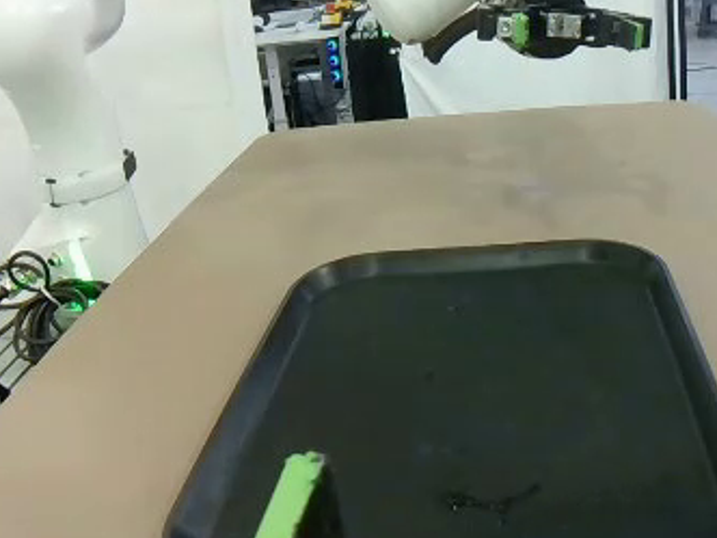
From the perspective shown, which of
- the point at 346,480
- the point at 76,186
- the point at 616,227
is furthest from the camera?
the point at 76,186

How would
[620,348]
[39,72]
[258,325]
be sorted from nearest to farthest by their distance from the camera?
[620,348], [258,325], [39,72]

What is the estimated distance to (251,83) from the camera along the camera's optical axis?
1.967 m

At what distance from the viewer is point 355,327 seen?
20.23 inches

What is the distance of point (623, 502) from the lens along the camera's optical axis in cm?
32.6

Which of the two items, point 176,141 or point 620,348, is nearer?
point 620,348

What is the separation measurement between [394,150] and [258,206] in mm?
191

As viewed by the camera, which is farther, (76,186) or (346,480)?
(76,186)

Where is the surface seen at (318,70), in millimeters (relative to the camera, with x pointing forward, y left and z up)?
(3192, 181, 832)

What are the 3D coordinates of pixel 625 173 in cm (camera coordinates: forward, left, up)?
(70.5, -25.4, 9.0)

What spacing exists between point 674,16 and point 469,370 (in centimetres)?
210.4

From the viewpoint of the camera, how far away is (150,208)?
203.2cm

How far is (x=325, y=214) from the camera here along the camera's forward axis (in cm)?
71.1

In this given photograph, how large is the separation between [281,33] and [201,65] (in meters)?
0.984

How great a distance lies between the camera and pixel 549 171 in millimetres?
741

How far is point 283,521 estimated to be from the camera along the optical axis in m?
0.116

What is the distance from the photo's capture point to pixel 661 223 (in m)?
0.594

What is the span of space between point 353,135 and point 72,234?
1.189 ft

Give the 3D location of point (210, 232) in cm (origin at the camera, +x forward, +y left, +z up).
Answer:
(71.5, 13.9, 3.3)

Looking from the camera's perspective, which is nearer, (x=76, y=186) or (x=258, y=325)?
(x=258, y=325)

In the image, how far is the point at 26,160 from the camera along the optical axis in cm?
209.9

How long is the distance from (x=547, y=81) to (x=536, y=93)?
53 millimetres

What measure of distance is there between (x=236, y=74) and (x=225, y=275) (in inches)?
53.85
